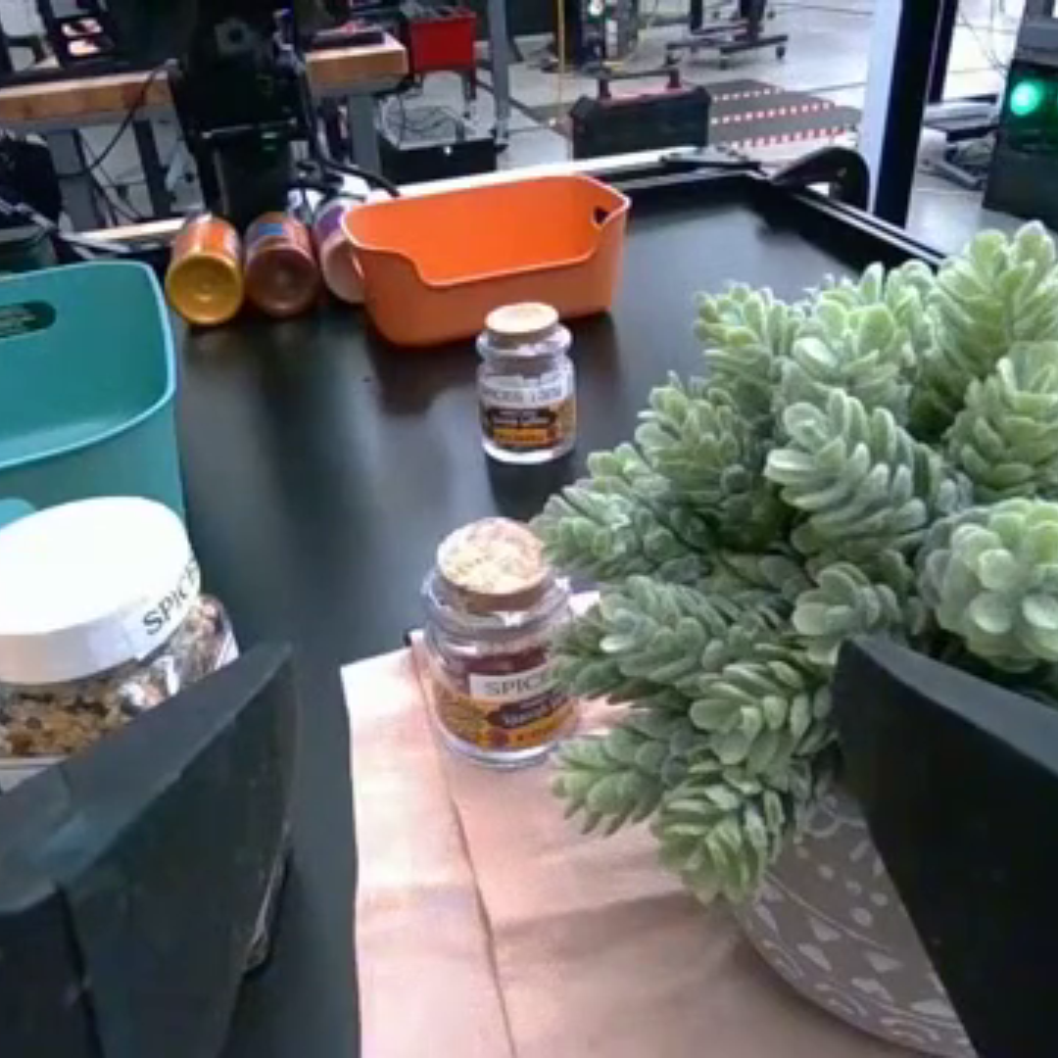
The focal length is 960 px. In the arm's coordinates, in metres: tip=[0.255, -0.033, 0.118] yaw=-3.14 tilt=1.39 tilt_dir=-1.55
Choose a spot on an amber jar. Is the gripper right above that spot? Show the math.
Amber jar: pixel (486, 639)
Spot straight below the gripper: below the image
Offset right in the image ≈ -0.013 m
Offset up in the image ≈ 0.110 m
Image right, in the arm's axes = (cos(yaw), sin(yaw)) = (cos(-3.14), sin(-3.14)) = (-1.000, -0.002)
Image up, in the arm's axes = (-sin(yaw), cos(yaw)) = (0.002, -1.000)
Move = offset right × image right + offset up × image up = -0.013 × (-1.000, -0.002) + 0.110 × (0.002, -1.000) = (0.013, -0.110) m
Goal = tip + move = (0.255, -0.033) + (0.013, -0.110) = (0.268, -0.143) m
Length of the move = √(0.013² + (-0.110)²) = 0.111 m
Lined up (within 0.02 m)? 0.111 ≥ 0.02, so no
